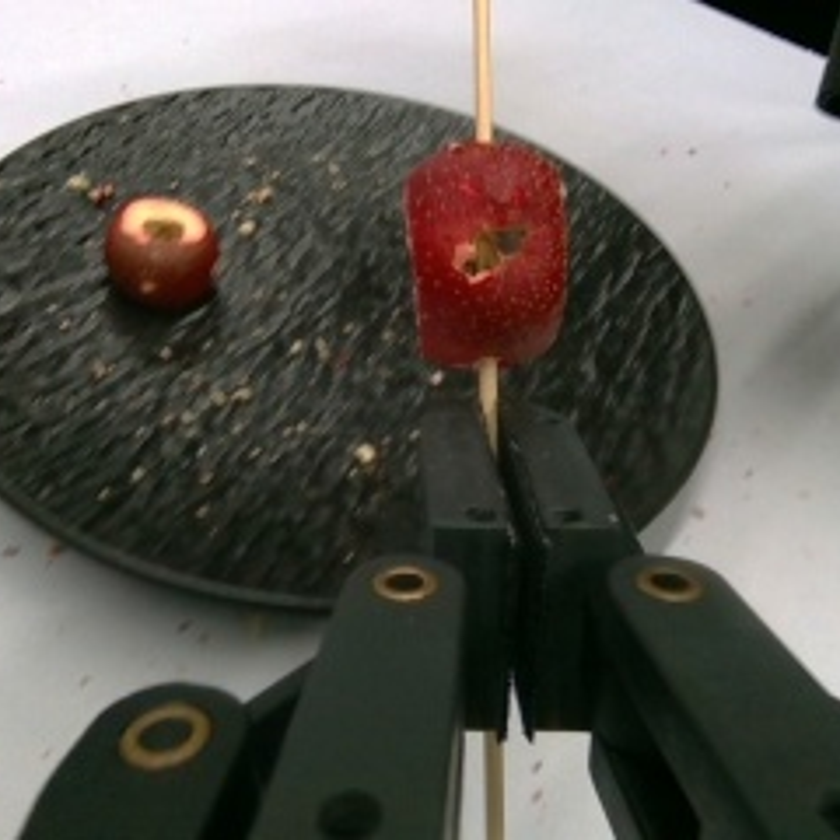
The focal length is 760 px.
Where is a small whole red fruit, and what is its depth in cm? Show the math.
Pixel: (159, 250)
Edges: (106, 253), (218, 253)
Size in the image = 218 - 106 = 112 px
Actual size ≈ 2.8 cm
Depth = focal length · actual size / size in the image = 760 · 2.8 / 112 = 19.0 cm
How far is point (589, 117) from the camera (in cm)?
34.7
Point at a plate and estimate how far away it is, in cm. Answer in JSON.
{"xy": [194, 474], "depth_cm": 16.5}
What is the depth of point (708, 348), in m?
0.209
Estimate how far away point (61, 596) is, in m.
0.157
